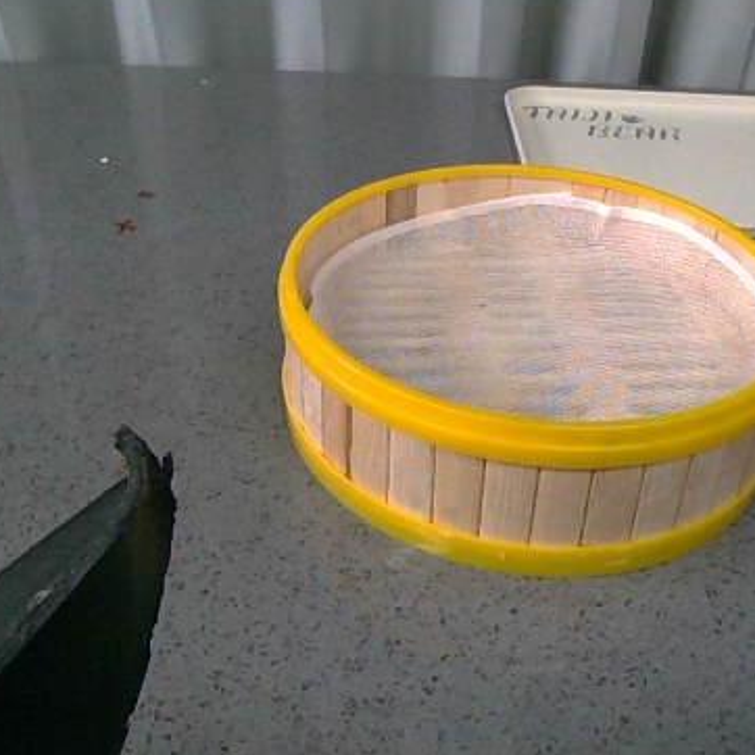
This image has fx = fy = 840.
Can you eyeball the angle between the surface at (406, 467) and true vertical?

1 degree

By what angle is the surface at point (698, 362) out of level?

5 degrees

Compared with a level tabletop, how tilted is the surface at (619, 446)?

74 degrees

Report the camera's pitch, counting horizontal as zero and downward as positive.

36 degrees

